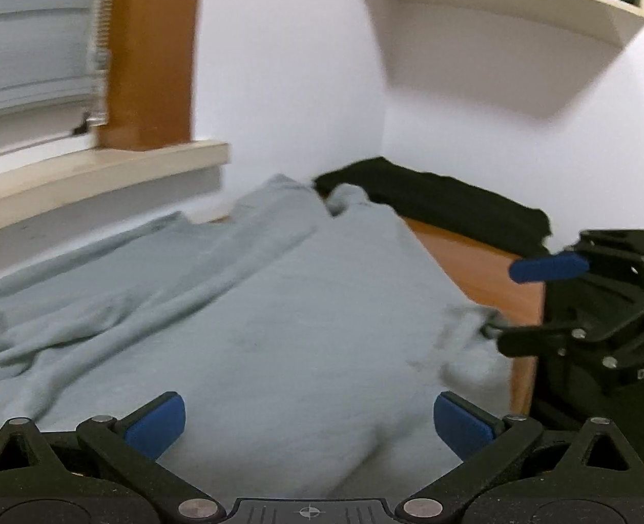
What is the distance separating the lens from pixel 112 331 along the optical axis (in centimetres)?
22.9

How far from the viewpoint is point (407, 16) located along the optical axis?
726 mm

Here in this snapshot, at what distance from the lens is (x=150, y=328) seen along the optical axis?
0.244 metres

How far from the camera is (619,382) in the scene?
0.151 m

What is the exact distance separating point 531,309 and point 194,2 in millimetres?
491

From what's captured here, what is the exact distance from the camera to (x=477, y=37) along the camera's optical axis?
0.681 meters

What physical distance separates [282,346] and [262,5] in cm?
47.1

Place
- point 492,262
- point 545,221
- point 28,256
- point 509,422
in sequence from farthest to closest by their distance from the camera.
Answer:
1. point 545,221
2. point 492,262
3. point 28,256
4. point 509,422

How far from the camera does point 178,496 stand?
2.31 inches

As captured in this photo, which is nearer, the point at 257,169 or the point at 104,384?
the point at 104,384

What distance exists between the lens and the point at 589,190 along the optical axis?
679mm

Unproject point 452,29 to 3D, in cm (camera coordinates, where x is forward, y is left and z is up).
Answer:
(69.7, -28.5, 51.5)

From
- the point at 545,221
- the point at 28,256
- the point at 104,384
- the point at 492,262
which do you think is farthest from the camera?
the point at 545,221

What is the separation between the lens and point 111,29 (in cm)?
31.8

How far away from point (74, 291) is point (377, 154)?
0.726 meters

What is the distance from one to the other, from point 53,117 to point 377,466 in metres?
0.460

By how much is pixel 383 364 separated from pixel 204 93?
1.255 ft

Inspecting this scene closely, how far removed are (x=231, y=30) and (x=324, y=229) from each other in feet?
0.976

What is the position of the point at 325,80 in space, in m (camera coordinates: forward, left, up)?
(0.624, -0.008, 0.320)

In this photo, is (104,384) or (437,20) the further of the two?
(437,20)

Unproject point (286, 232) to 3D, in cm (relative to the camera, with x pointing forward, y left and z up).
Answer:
(39.5, 3.6, 3.1)

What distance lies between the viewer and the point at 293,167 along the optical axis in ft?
2.050
